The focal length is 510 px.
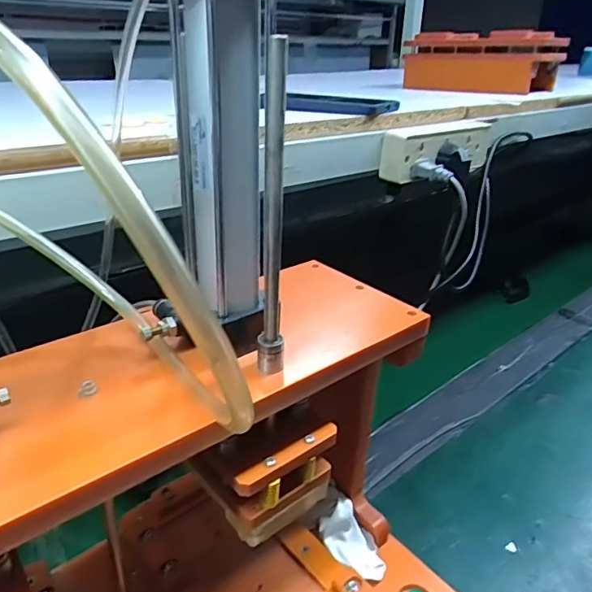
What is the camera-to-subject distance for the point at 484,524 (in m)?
0.640

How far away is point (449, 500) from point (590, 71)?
132.0cm

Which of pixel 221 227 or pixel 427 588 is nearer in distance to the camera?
pixel 221 227

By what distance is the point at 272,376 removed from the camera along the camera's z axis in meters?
0.286

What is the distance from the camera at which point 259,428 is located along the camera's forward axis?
1.002 feet

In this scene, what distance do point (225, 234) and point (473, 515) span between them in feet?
1.831

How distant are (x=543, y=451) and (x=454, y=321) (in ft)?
2.100

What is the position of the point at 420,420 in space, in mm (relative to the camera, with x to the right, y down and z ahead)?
(194, 194, 801)

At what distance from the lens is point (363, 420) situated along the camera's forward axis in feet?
1.394

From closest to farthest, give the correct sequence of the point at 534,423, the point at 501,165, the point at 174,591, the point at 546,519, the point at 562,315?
1. the point at 174,591
2. the point at 546,519
3. the point at 534,423
4. the point at 562,315
5. the point at 501,165

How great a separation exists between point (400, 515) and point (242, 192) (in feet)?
1.662

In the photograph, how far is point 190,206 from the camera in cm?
27.8

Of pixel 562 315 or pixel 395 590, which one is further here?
pixel 562 315

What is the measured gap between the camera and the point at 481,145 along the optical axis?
24.29 inches

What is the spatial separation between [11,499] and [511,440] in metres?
0.747

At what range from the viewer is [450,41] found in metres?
0.901

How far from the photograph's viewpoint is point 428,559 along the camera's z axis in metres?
0.588

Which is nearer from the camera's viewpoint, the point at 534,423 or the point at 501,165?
the point at 534,423

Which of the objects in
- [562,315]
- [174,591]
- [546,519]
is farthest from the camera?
[562,315]

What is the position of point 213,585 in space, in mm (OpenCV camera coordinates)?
(-63, 219, 384)

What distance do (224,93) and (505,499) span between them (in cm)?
64.8

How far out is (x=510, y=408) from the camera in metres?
0.851

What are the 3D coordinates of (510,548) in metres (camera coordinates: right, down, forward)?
(0.256, 0.302, 0.612)
